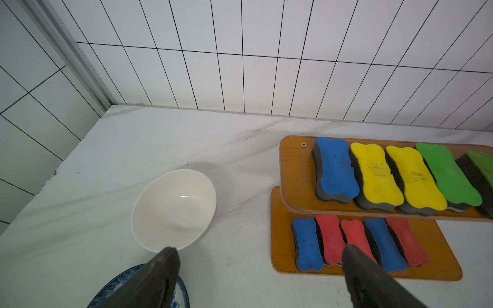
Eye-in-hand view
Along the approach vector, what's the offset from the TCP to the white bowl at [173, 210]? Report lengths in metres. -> ~0.166 m
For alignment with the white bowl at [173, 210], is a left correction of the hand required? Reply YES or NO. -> YES
